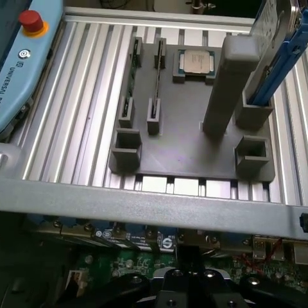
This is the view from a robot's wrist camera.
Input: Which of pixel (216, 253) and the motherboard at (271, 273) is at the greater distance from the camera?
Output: The motherboard at (271, 273) lies farther out.
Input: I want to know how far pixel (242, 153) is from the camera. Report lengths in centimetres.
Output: The camera is 31.0cm from pixel (242, 153).
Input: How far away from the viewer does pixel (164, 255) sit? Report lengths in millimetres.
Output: Roughly 259mm.
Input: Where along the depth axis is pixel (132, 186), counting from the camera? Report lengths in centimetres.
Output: Estimated at 30.9cm.
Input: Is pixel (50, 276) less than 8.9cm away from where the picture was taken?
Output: No
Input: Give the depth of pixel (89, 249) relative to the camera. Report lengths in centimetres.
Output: Close to 26.4cm.
